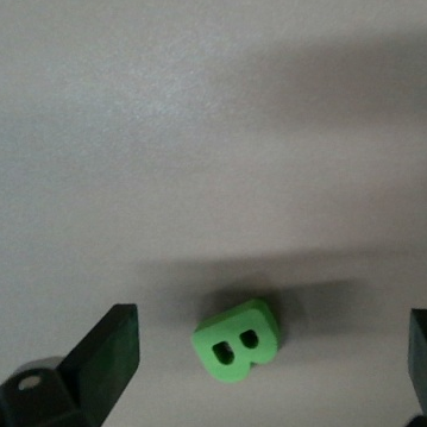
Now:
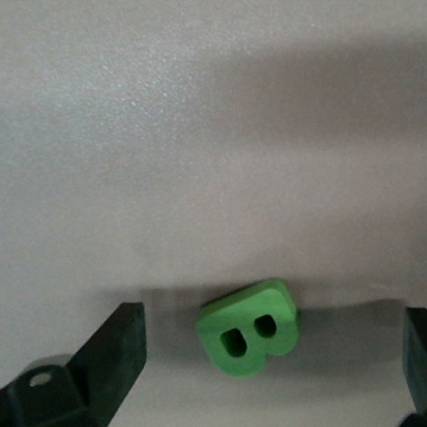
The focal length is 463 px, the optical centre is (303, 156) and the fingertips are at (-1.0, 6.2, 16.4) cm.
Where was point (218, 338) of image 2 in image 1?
[209, 348]
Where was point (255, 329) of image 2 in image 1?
[241, 341]
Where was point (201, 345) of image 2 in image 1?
[195, 352]
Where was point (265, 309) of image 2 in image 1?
[249, 325]
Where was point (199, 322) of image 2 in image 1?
[193, 334]
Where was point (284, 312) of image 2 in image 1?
[265, 328]
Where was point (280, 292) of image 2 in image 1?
[262, 311]
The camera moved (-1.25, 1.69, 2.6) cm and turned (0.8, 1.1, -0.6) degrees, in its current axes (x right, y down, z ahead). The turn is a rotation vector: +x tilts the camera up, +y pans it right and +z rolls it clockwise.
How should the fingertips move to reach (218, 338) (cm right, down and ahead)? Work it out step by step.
Match in image 1: (209, 348)
Lens distortion: small
Without the rotation = (209, 348) rotated by (-0.8, -1.1, 0.6) degrees = (197, 355)
Parallax in x = 197 - 218 = -21 px
Pixels from centre = 197 - 303 = -106 px
Depth = (focal length × move right - pixels from centre × move ahead) / parallax = (463 × (-1.25) - (-106) × 2.6) / (-21) = (-578.75 - (-275.6)) / (-21) = -303.15 / (-21) = 14.4 cm
Right of the camera = (x - centre x) × depth / focal length = (218 - 303) × 14.4 / 463 = -2.6 cm
Down from the camera = (y - centre y) × depth / focal length = (338 - 156) × 14.4 / 463 = 5.7 cm
Offset = (right, down, depth) - fingertips = (-2.6, 5.7, 14.4) - (-1.0, 6.2, 16.4) = (-1.6, -0.5, -2.0) cm
If I closed now, would that point be between the fingertips? yes
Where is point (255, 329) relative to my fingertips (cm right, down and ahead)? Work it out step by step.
Match in image 1: (241, 341)
Lens distortion: small
Without the rotation = (241, 341) rotated by (-0.8, -1.1, 0.6) degrees = (230, 348)
Parallax in x = 230 - 255 = -25 px
Pixels from centre = 230 - 303 = -73 px
Depth = (focal length × move right - pixels from centre × move ahead) / parallax = (463 × (-1.25) - (-73) × 2.6) / (-25) = (-578.75 - (-189.8)) / (-25) = -388.95 / (-25) = 15.6 cm
Right of the camera = (x - centre x) × depth / focal length = (255 - 303) × 15.6 / 463 = -1.6 cm
Down from the camera = (y - centre y) × depth / focal length = (329 - 156) × 15.6 / 463 = 5.8 cm
Offset = (right, down, depth) - fingertips = (-1.6, 5.8, 15.6) - (-1.0, 6.2, 16.4) = (-0.6, -0.4, -0.8) cm
If I closed now, would that point be between the fingertips? yes
